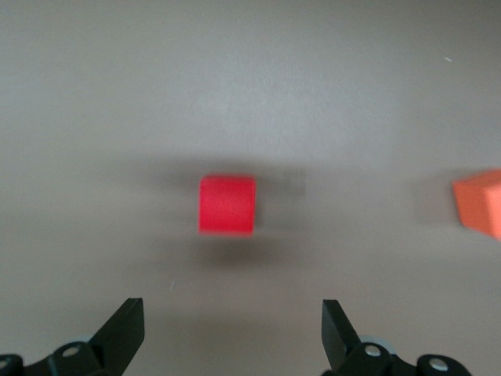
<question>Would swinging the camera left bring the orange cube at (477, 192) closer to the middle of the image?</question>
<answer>No.</answer>
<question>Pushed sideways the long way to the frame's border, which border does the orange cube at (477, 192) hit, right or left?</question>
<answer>Left.</answer>
